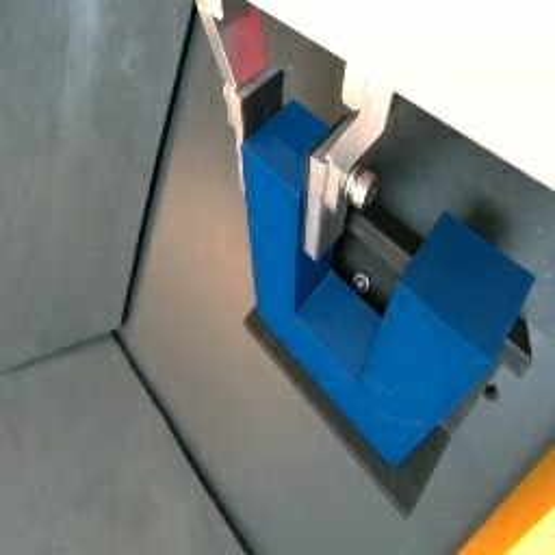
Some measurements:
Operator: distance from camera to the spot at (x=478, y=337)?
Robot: approx. 9.4 centimetres
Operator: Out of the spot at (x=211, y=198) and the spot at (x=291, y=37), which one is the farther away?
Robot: the spot at (x=211, y=198)
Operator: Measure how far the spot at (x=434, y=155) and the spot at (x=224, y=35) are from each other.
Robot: approx. 11.9 centimetres
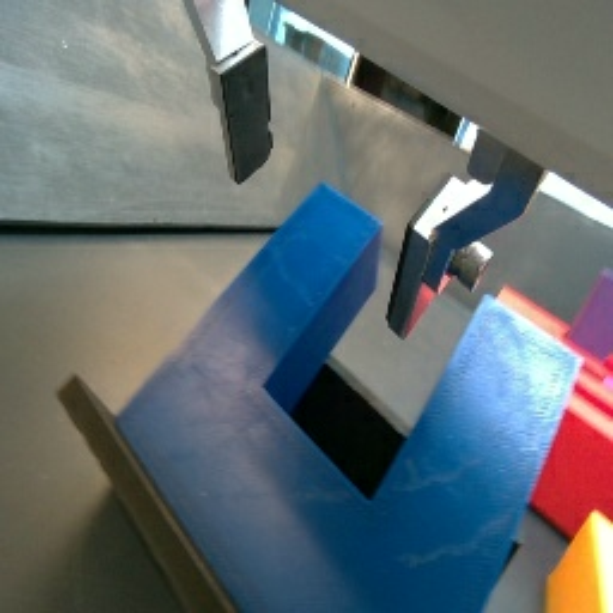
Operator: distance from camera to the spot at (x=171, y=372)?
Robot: approx. 11.8 centimetres
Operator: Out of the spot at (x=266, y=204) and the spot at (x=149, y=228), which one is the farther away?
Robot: the spot at (x=266, y=204)
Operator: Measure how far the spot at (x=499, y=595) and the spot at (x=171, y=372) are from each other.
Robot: approx. 16.3 centimetres
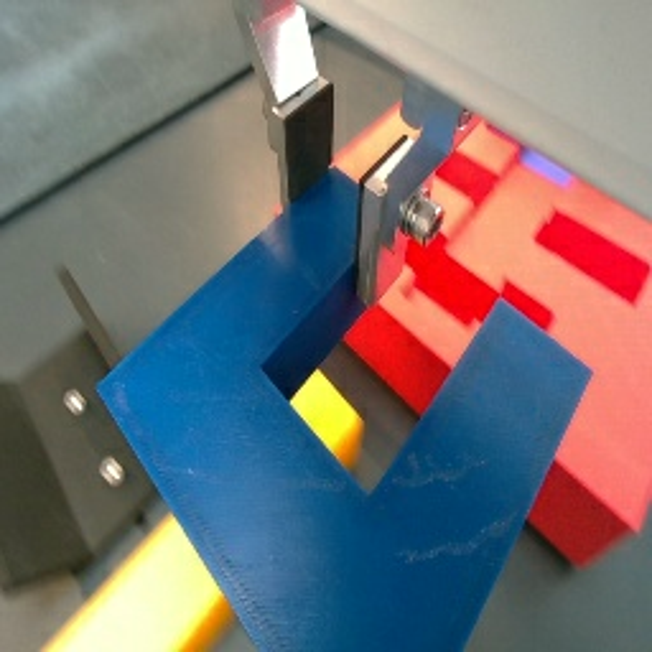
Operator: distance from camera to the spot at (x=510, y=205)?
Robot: approx. 28.2 centimetres
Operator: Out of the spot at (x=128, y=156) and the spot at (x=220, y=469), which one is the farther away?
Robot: the spot at (x=128, y=156)
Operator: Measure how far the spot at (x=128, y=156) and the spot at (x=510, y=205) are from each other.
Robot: approx. 35.4 centimetres
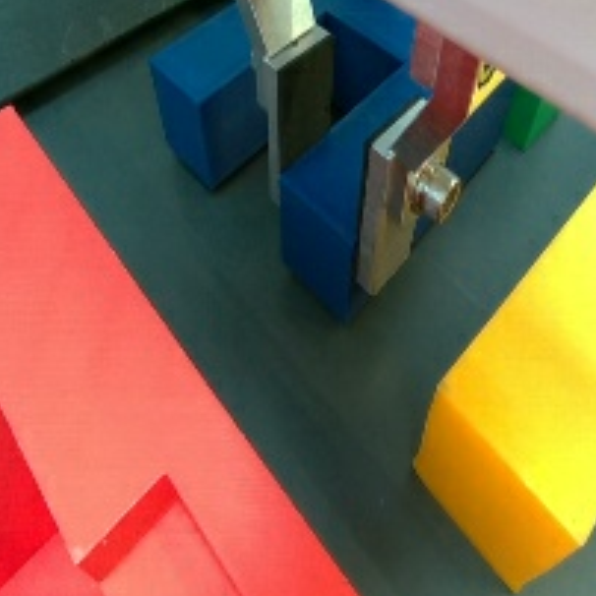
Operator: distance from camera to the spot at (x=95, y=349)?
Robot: approx. 9.1 centimetres
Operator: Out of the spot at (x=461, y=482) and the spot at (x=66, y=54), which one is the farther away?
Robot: the spot at (x=66, y=54)
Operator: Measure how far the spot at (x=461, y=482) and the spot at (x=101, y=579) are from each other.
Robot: approx. 8.3 centimetres
